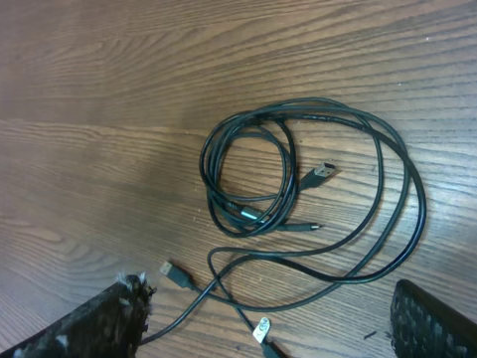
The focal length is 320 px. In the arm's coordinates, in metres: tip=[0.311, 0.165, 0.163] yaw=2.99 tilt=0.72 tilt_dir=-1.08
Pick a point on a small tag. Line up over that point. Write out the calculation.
Small tag: at (260, 332)
Where the gripper would land: (379, 248)
Gap right in the image ≈ -0.104 m
Gap up in the image ≈ -0.079 m
Image right, in the arm's axes = (cos(yaw), sin(yaw)) = (cos(2.99), sin(2.99)) = (-0.989, 0.151)
Image up, in the arm's axes = (-sin(yaw), cos(yaw)) = (-0.151, -0.989)
Move = gap right · image right + gap up · image up = -0.104 · (-0.989, 0.151) + (-0.079) · (-0.151, -0.989) = (0.115, 0.062) m
Target = tip + move = (0.311, 0.165) + (0.115, 0.062) = (0.426, 0.227) m
Length of the move = √(0.115² + 0.062²) = 0.131 m
Lined up to begin with (within 0.02 m)? 0.131 ≥ 0.02, so no
